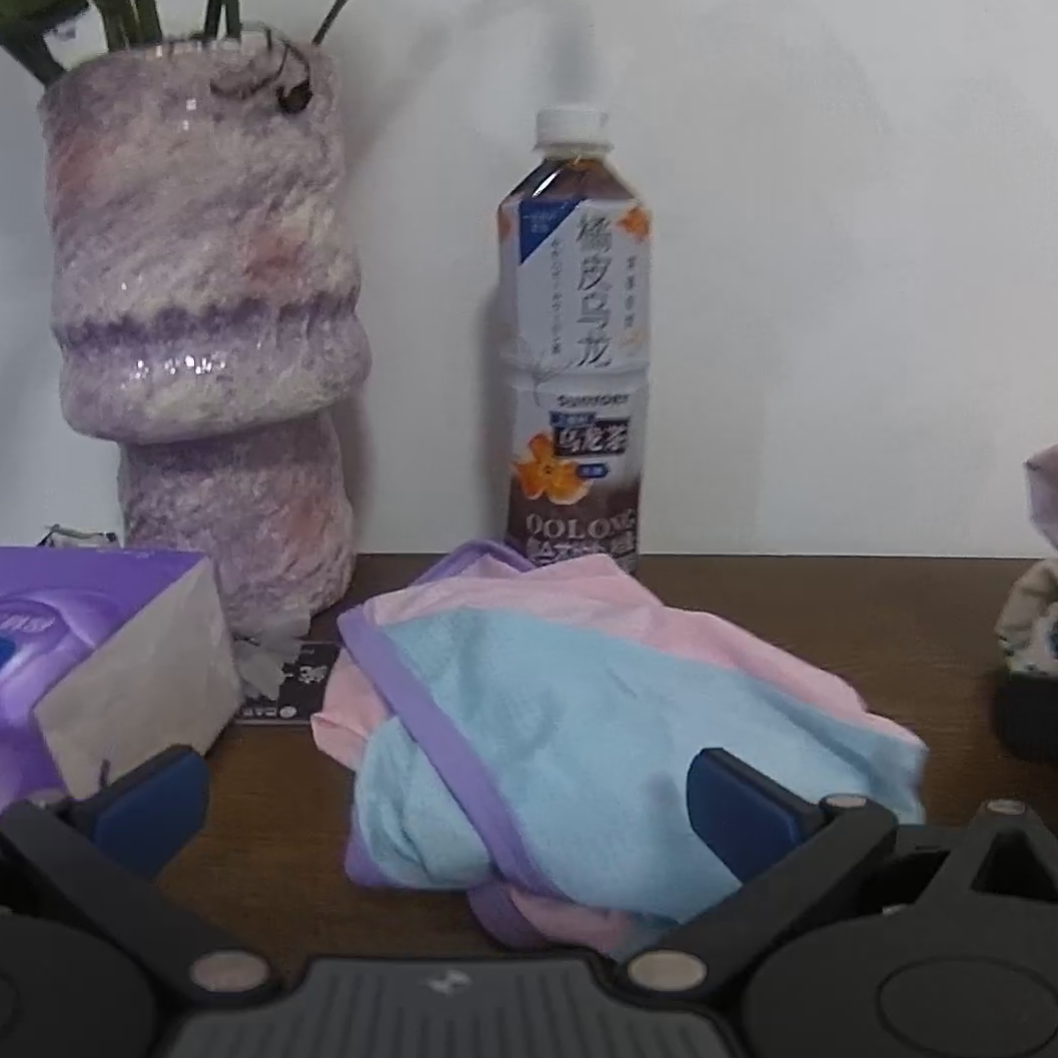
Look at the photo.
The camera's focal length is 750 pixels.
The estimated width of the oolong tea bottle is six centimetres.
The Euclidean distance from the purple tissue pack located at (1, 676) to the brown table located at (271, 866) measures nine centimetres.
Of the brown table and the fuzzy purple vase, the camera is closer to the brown table.
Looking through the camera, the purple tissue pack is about sixteen centimetres away.
